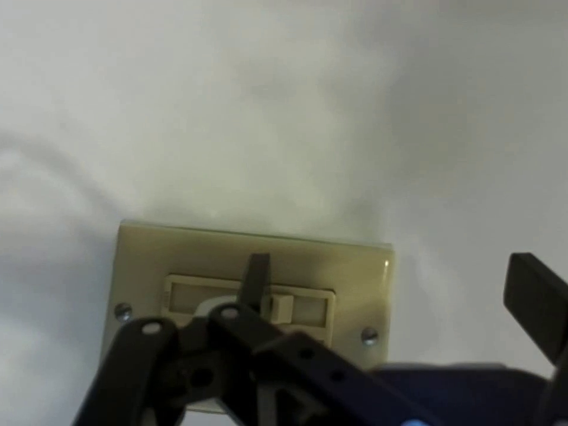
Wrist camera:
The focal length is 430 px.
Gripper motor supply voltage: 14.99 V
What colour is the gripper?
The gripper is black.
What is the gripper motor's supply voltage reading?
14.99 V
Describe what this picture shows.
A black robot gripper reaches in front of a switch plate with a small slider, fixed to a pale wall.
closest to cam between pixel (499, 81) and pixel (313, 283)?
pixel (313, 283)
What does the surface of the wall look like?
It is smooth and slightly shiny, with blurry patches of light and shadow.
